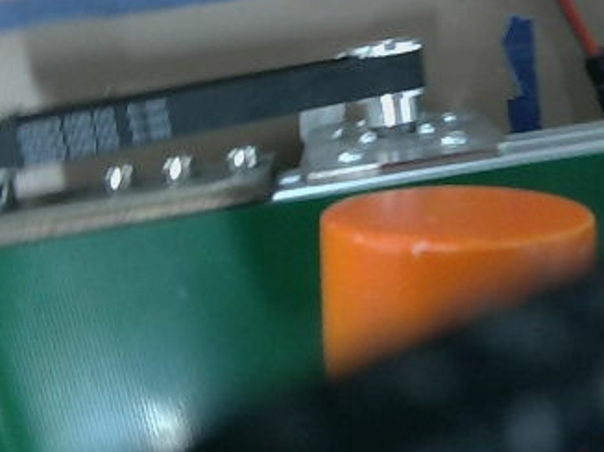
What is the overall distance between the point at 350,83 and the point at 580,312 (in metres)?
0.093

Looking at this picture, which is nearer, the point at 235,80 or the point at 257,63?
the point at 235,80

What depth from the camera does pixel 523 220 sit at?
0.479ft

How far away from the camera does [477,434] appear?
0.138m

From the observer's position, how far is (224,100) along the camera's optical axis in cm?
20.7

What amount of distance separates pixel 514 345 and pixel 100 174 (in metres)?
0.110

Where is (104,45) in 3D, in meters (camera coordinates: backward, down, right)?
(-0.256, -0.054, -0.058)

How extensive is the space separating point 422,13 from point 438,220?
0.401ft

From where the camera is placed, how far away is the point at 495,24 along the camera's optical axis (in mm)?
250

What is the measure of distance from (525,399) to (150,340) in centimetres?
9.6

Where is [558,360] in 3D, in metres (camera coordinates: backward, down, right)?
(-0.142, 0.023, 0.043)

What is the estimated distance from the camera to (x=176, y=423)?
0.210 metres

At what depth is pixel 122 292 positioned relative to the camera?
0.201 meters

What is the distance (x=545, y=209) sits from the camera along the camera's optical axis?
0.153 metres

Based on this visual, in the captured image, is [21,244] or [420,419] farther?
[21,244]

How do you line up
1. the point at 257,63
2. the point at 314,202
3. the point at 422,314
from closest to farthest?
1. the point at 422,314
2. the point at 314,202
3. the point at 257,63

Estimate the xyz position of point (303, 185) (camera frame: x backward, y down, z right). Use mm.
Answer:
(-196, -9, 0)

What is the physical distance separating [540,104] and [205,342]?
12.6 centimetres

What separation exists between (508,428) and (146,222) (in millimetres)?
95

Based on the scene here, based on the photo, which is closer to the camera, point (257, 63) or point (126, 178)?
point (126, 178)

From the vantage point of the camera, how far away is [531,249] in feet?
0.445

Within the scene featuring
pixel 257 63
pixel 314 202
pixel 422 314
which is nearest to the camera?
pixel 422 314

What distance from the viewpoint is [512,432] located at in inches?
5.46
